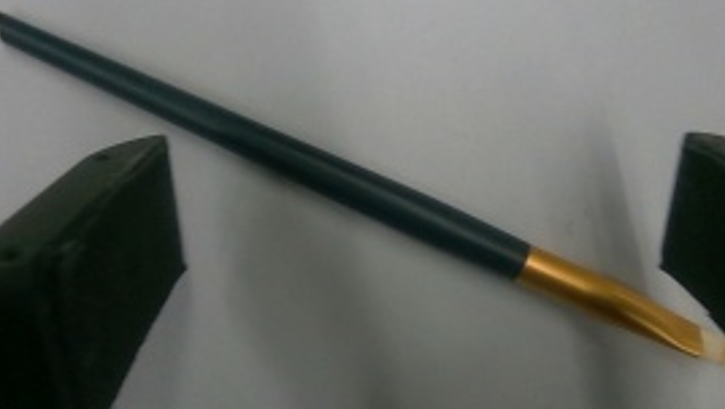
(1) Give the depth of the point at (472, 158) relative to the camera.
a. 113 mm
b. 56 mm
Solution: a
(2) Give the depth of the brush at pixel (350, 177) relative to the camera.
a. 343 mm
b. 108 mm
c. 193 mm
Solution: b
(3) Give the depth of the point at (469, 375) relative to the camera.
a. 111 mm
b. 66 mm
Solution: a
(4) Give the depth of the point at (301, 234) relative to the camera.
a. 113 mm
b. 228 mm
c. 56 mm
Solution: a
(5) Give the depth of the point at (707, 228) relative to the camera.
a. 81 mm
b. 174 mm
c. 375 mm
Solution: a
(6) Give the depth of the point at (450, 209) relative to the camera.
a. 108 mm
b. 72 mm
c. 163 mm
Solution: a
